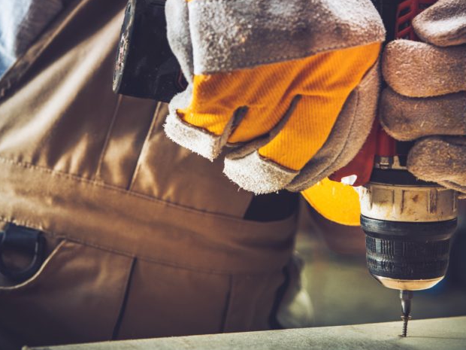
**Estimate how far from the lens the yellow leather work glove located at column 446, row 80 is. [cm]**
Roughly 49.4 cm from the viewpoint.

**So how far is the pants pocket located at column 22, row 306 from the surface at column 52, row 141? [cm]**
Roughly 10.2 cm.

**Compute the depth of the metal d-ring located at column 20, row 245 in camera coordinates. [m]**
The metal d-ring located at column 20, row 245 sits about 0.598 m away.

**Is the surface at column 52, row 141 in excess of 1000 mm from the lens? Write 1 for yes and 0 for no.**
0

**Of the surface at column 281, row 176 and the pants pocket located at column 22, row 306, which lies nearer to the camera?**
Pretty sure it's the surface at column 281, row 176.

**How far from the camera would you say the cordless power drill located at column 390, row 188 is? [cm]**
Approximately 53.0 cm.

